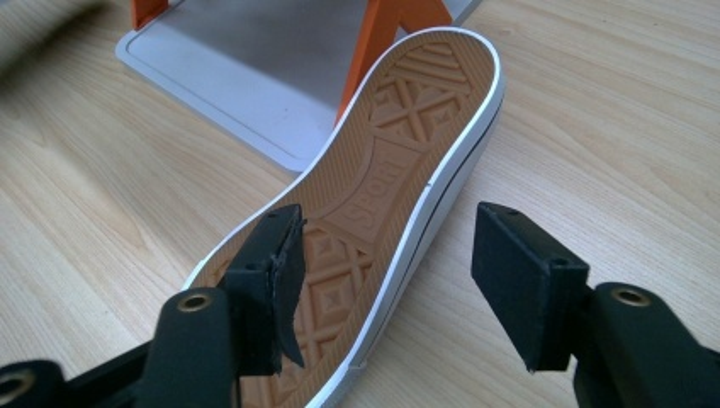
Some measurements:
- greater camera distance (the point at (495, 259), the point at (681, 233)): the point at (681, 233)
- d(the point at (274, 107), the point at (85, 291)): 17.4cm
- more distant of the point at (85, 291) / the point at (128, 119): the point at (128, 119)
- viewer distance to the point at (444, 126): 17.2cm
- the point at (274, 107) camera range: 27.4cm
- depth to the point at (298, 28): 31.2cm
